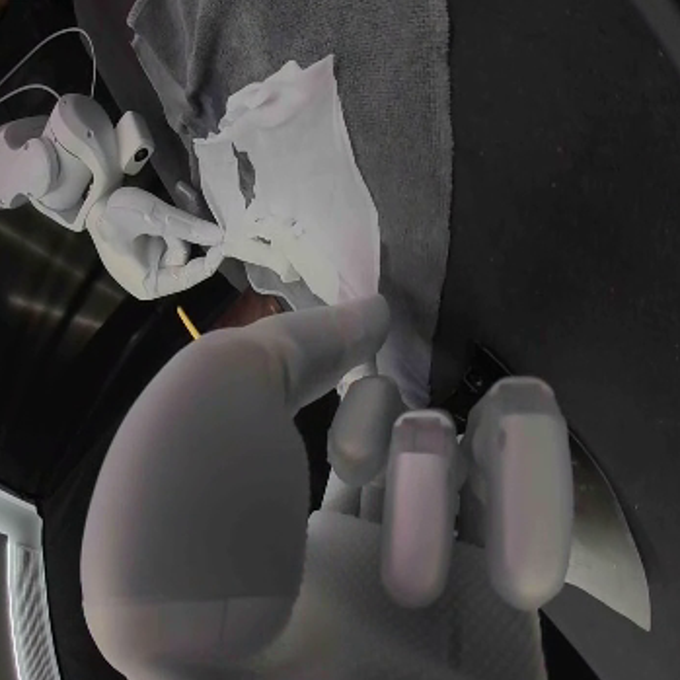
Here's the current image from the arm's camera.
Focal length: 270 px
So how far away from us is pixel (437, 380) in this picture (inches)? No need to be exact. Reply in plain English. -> In camera coordinates, pixel (437, 380) has a depth of 6in.
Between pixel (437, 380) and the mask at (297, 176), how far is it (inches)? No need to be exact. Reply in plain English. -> Going straight from the mask at (297, 176) to pixel (437, 380) covers 5in.
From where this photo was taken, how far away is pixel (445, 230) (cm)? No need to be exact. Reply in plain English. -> From the viewpoint of this photo, pixel (445, 230) is 10cm away.
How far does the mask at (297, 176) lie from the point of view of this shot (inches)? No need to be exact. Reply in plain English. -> From the lens, the mask at (297, 176) is about 6in away.
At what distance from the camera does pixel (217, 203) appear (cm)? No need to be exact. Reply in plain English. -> The camera is separated from pixel (217, 203) by 25cm.
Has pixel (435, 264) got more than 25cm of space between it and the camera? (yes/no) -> no
